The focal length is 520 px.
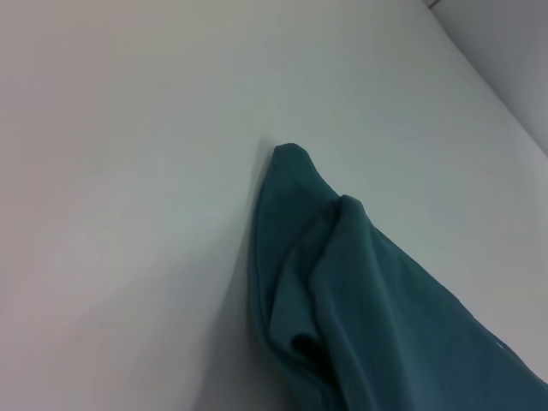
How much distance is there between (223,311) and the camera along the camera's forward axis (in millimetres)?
229

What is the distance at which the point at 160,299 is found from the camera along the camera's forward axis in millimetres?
208

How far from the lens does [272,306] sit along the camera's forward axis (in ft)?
0.83

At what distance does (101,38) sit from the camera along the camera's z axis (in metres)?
0.26

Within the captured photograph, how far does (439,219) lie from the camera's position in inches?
17.44

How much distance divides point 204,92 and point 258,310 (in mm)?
130

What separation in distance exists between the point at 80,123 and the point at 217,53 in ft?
0.43

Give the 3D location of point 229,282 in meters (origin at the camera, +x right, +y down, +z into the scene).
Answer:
(-0.018, 0.034, 0.240)

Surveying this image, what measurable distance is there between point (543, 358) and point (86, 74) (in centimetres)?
42.8

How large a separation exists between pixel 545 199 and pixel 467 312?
464 mm

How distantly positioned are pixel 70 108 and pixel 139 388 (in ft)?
0.39

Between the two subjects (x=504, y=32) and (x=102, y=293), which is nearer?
(x=102, y=293)

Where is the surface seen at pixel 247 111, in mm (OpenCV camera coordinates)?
(-12, -60, 319)

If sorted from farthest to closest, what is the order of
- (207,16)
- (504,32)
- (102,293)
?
(504,32), (207,16), (102,293)

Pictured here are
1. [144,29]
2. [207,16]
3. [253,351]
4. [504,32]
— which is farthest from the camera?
[504,32]

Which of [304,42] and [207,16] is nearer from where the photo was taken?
[207,16]

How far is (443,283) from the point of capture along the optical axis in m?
0.39

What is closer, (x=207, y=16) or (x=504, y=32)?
(x=207, y=16)

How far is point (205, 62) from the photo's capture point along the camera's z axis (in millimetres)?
314

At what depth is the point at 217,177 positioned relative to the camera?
0.879ft

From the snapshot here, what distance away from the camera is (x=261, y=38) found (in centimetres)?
38.1

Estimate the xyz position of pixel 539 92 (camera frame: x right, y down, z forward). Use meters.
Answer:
(0.440, -0.190, 0.855)

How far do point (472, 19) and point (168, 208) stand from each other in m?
0.74
